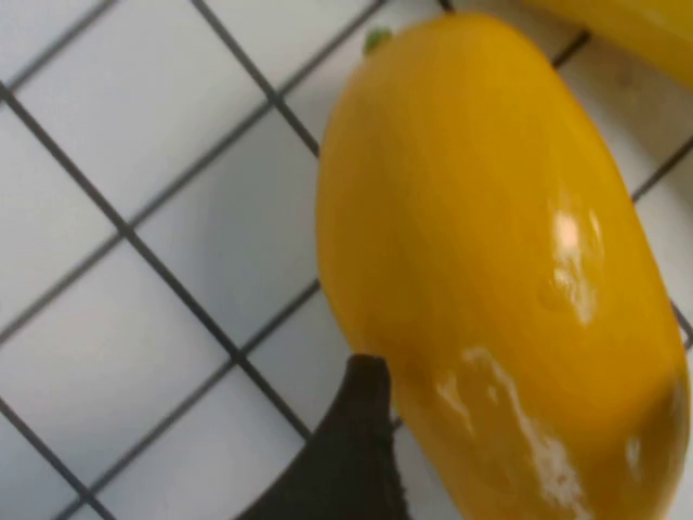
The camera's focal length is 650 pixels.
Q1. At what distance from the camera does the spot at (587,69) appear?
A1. ~177 millimetres

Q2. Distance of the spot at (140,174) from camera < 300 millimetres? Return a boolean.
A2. true

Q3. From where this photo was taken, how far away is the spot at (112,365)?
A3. ~169 millimetres

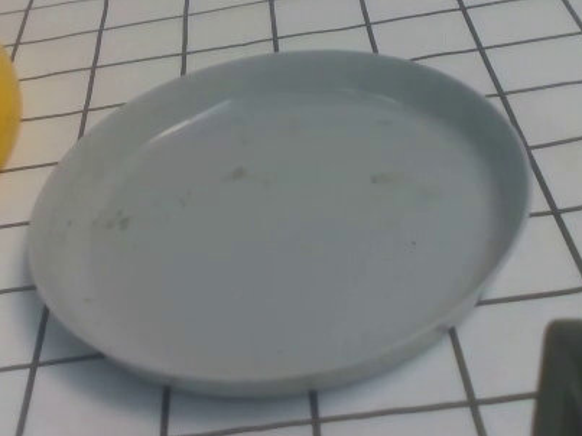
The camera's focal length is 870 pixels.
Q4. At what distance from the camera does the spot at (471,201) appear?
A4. ~342 millimetres

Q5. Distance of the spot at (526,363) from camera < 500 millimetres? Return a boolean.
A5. true

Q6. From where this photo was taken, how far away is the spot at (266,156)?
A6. ~386 millimetres

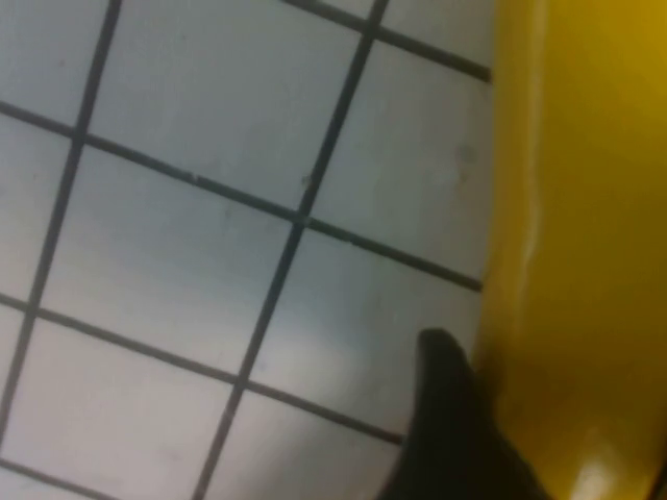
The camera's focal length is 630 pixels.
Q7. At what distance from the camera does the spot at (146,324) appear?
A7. ~156 millimetres

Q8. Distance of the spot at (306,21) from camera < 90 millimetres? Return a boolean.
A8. false

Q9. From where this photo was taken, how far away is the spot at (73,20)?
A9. ~142 millimetres

